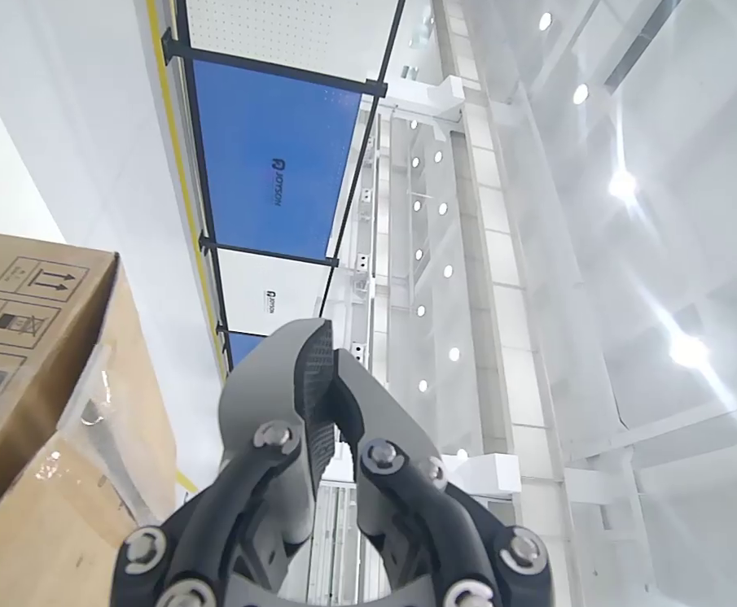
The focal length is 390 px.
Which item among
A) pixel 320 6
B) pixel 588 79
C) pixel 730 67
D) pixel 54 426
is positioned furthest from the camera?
pixel 588 79

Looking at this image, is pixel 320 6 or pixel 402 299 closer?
pixel 320 6

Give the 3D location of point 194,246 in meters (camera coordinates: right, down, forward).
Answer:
(-1.385, -0.461, 3.052)

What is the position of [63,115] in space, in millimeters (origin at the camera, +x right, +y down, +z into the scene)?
(-1026, -643, 1256)

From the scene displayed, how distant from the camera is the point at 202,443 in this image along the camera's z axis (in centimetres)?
434.5

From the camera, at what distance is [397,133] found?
1363.2 centimetres

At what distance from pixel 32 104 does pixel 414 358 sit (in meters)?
10.853

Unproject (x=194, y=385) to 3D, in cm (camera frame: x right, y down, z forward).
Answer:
(-170.9, 79.4, 362.9)

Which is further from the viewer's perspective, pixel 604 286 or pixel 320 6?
pixel 604 286

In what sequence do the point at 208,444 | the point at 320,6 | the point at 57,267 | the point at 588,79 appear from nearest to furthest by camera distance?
1. the point at 57,267
2. the point at 320,6
3. the point at 208,444
4. the point at 588,79

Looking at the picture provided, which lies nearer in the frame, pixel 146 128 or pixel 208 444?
pixel 146 128

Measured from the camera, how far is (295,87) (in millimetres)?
2255

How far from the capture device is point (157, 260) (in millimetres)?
2294

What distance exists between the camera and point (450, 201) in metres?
12.224

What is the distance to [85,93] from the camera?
4.498 feet

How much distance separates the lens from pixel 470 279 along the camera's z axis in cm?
1105.7

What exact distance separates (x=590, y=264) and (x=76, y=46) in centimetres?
997.6

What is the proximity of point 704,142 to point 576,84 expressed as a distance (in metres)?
3.633

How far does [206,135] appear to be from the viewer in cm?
247.5

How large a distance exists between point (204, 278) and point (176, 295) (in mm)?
741

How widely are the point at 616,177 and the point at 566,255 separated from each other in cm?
186.7

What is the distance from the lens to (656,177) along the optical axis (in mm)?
8226

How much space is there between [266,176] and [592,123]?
31.549 ft
